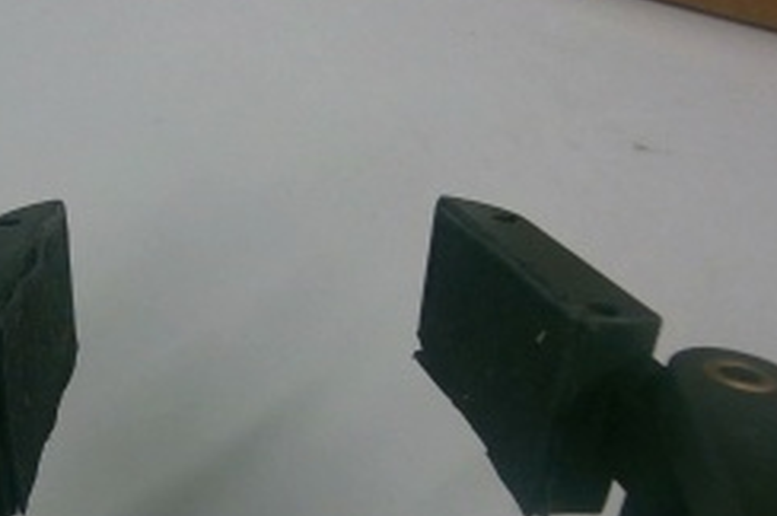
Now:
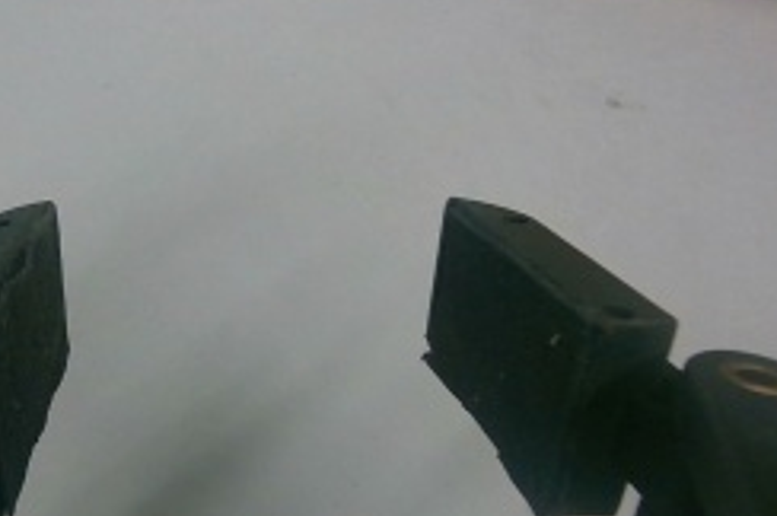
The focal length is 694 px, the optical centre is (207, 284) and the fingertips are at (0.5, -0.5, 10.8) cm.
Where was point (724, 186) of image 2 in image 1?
[745, 226]
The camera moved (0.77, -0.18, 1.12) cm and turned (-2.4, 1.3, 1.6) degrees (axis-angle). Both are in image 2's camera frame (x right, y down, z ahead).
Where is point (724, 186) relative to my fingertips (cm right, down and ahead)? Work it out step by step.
Same point in image 1: (745, 226)
Lens distortion: small
Without the rotation = (745, 226) rotated by (2.4, -1.3, -1.6) degrees = (721, 183)
Disparity in x = 721 - 724 = -3 px, too small to triangulate
Depth by eye ≈ 18.5 cm
Right of the camera ≈ 14.0 cm
Down from the camera ≈ -2.6 cm
From the fingertips = (right, down, depth) - fingertips = (14.0, -2.6, 18.5) - (0.5, -0.5, 10.8) = (13.5, -2.1, 7.7) cm
If I closed now, would that point be between the fingertips? no
